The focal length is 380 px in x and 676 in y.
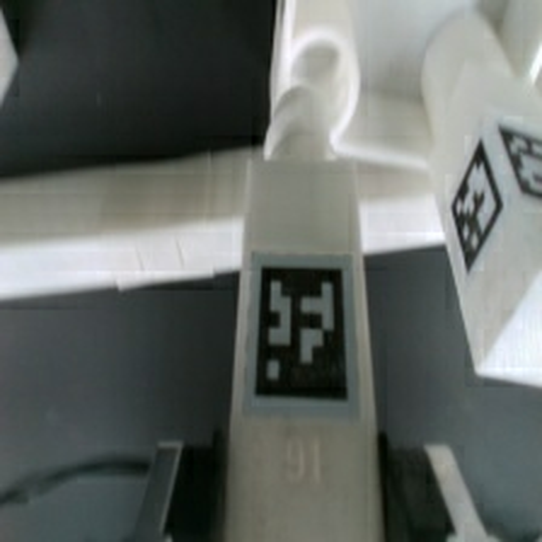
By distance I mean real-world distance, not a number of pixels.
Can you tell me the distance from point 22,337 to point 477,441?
1.199ft

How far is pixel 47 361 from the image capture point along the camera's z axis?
0.27 m

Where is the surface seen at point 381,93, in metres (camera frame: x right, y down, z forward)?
(0.051, -0.047, 0.185)

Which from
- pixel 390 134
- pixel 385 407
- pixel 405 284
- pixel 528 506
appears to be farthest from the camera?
pixel 528 506

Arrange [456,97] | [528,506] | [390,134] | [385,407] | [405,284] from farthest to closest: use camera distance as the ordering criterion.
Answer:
1. [528,506]
2. [385,407]
3. [405,284]
4. [390,134]
5. [456,97]

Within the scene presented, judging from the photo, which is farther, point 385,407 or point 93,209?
point 385,407

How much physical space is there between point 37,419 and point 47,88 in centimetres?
19.0

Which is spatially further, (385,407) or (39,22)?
(385,407)

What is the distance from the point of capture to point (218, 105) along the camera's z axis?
187 mm

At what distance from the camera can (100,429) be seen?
0.32 meters

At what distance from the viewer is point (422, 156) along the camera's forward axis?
17.5cm

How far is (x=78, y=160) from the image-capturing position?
200 mm

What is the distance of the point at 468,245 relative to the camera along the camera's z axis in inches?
5.44

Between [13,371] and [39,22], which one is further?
[13,371]

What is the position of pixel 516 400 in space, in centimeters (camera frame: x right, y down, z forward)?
(19.7, 6.1, 31.3)

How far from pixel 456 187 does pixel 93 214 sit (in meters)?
0.17

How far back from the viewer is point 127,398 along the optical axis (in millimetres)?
297

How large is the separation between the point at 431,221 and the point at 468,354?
0.13 m

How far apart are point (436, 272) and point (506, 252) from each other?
126mm

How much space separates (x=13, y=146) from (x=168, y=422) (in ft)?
0.55

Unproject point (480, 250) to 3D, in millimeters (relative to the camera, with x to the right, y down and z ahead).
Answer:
(71, -3, 132)

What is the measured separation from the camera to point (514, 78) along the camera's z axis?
0.506 feet

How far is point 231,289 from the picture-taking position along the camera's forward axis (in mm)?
245
